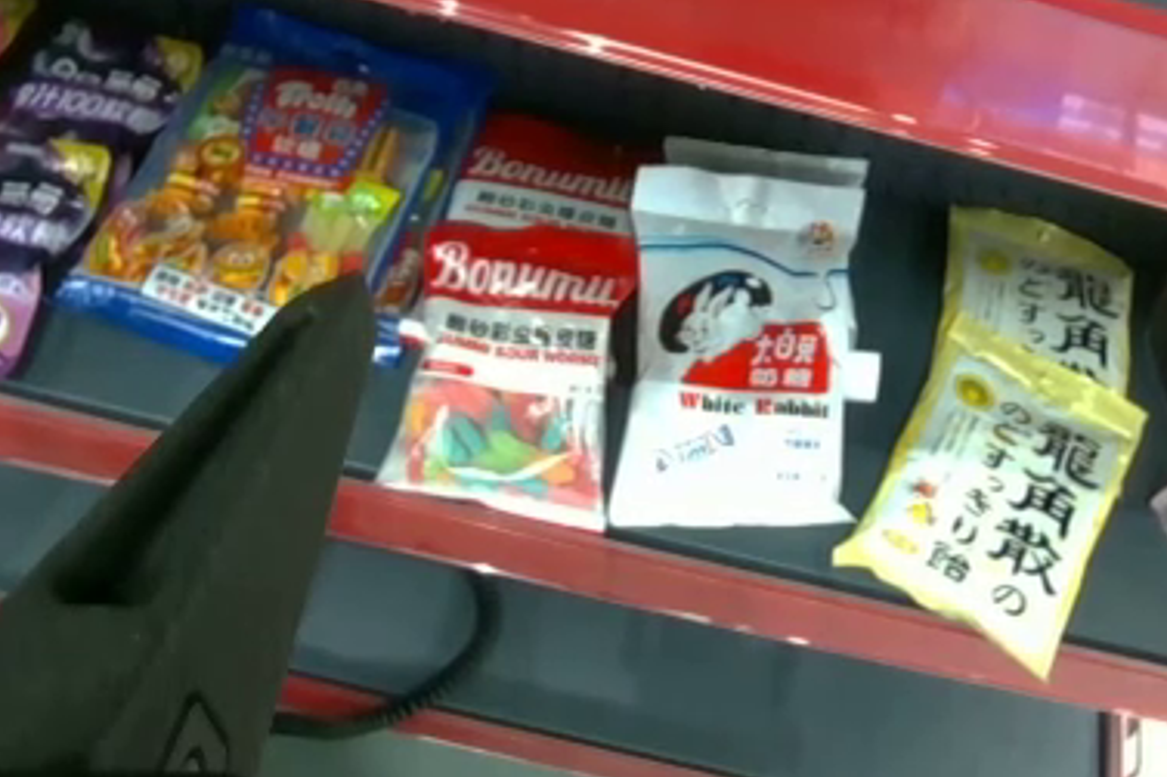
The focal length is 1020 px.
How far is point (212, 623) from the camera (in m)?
0.08
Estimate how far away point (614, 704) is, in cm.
90.7
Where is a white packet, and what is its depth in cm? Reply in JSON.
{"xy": [741, 236], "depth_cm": 62.5}
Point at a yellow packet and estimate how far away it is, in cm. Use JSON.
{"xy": [989, 512], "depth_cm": 59.7}
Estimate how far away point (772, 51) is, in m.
0.23
